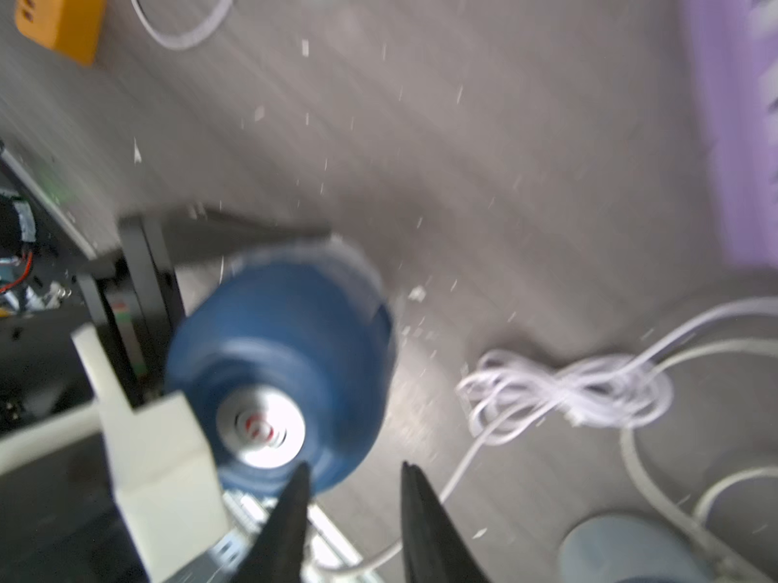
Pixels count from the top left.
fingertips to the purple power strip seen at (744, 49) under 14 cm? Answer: No
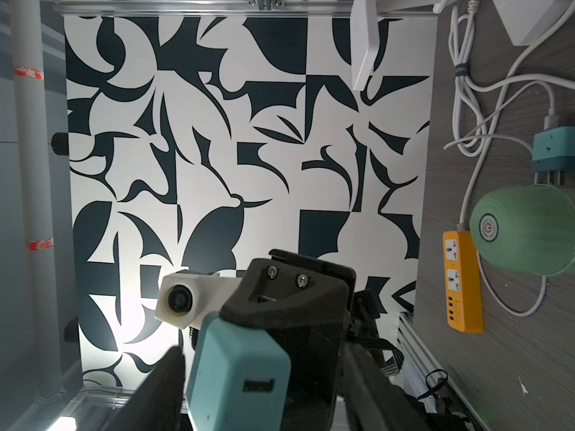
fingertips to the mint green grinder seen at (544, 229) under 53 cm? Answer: Yes
